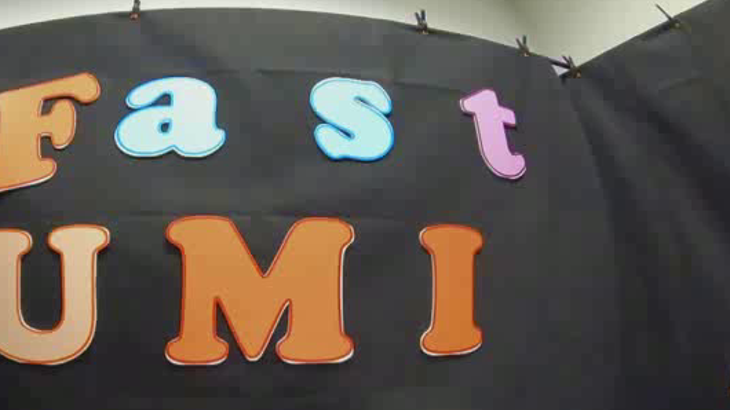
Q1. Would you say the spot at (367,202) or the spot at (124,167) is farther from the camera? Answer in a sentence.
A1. Of the pair the spot at (367,202) and the spot at (124,167), the one farther out is the spot at (367,202).

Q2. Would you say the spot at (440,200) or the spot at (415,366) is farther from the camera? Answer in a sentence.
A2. Of the pair the spot at (440,200) and the spot at (415,366), the one farther out is the spot at (440,200).

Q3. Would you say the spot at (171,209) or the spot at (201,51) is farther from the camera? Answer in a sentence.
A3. Of the pair the spot at (171,209) and the spot at (201,51), the one farther out is the spot at (201,51).

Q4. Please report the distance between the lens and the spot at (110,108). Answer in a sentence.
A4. The spot at (110,108) sits 86 centimeters from the camera.

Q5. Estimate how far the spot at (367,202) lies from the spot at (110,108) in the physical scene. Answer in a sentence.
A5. The spot at (110,108) and the spot at (367,202) sit about 62 centimeters from each other.

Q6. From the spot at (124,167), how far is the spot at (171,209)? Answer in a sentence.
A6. The distance of the spot at (124,167) from the spot at (171,209) is about 15 centimeters.

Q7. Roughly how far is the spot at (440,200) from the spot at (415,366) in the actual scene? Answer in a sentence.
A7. Measured point to point, the spot at (440,200) and the spot at (415,366) are 42 centimeters apart.

